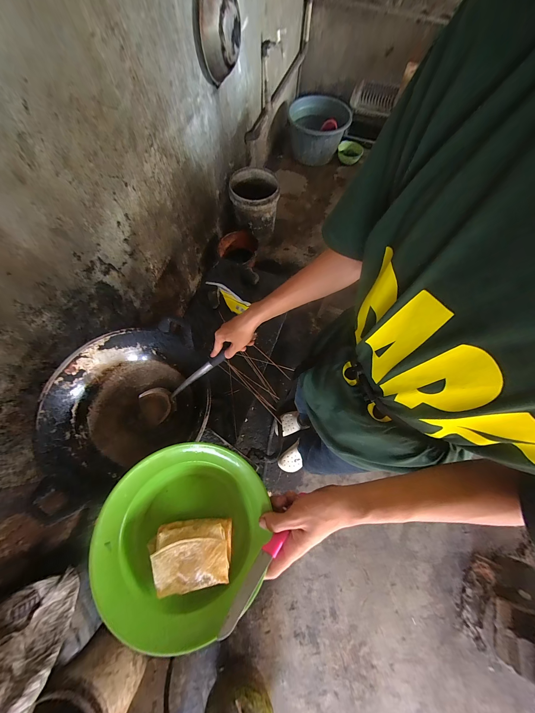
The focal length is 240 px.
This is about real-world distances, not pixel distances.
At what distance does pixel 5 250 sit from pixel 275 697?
2.030 m

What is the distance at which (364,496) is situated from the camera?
1.036 ft

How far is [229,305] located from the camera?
3.396 ft

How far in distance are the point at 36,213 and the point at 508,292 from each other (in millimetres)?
1038

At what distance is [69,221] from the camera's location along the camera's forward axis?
0.776m

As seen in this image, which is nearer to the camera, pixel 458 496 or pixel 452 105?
pixel 452 105

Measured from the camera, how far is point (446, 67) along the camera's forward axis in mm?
167

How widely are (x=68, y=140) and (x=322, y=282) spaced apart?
908 mm

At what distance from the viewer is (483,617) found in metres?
1.115

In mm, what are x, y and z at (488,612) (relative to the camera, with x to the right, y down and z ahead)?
(1023, 1187, 1117)

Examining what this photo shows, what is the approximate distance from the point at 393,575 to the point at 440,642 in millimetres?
319

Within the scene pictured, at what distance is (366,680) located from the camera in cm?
110.5

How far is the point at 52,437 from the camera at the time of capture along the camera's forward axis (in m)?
0.647

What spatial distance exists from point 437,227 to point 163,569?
0.452m

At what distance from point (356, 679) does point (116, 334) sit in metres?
1.804

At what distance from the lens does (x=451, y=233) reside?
183mm

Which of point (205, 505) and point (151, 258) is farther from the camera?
point (151, 258)

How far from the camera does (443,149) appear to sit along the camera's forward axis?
0.178m

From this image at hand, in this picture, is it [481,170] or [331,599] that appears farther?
[331,599]

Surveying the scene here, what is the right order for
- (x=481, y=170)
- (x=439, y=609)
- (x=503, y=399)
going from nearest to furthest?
(x=481, y=170)
(x=503, y=399)
(x=439, y=609)

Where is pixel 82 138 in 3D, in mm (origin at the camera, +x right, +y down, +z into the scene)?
(-585, -687, 762)

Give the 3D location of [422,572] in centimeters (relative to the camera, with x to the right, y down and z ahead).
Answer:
(79.4, 110.7, 123.8)

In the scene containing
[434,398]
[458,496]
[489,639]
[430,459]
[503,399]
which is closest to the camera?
[503,399]
